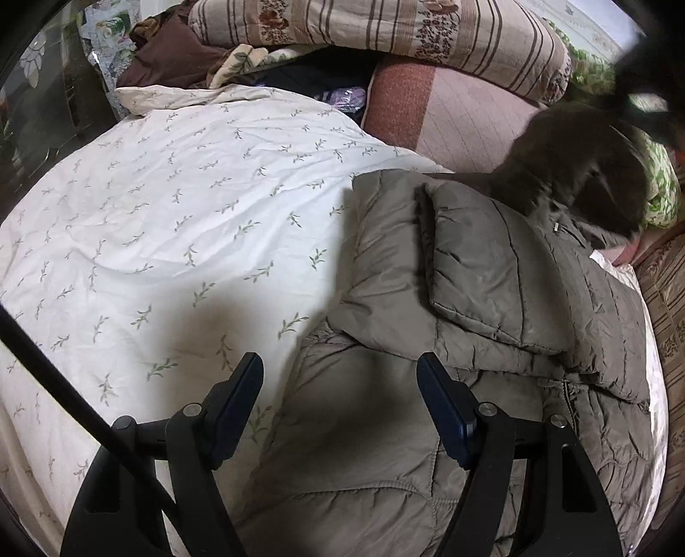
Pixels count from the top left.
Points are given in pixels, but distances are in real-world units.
Operator: dist the spot at pixel (174, 211) to the spot at pixel (411, 384)? A rough figure will do.
Robot: approximately 0.27 meters
Operator: Could you figure out which of the spot at pixel (255, 111) and the spot at pixel (196, 188) is farther away?
Robot: the spot at pixel (255, 111)
Operator: Estimate depth: the spot at pixel (411, 384). A rough figure will do.
Robot: approximately 0.15 meters
Operator: How far away does the spot at pixel (352, 488) sit from the point where this was shot? A rough figure will do.
Robot: approximately 0.11 meters
Operator: The spot at pixel (196, 188) and the spot at pixel (313, 377): distance? A rough figure will do.
Robot: approximately 0.25 meters
Operator: Please report the distance between the lens and the spot at pixel (297, 448). A rough figure will do.
Robot: approximately 0.12 meters
Operator: How far does the spot at pixel (313, 377) lie from the point of view of this shot? A rough figure will do.
Robot: approximately 0.14 meters
Operator: Give the depth of the spot at pixel (174, 211) relative to the camera. A rough figure will do.
Robot: approximately 0.23 meters
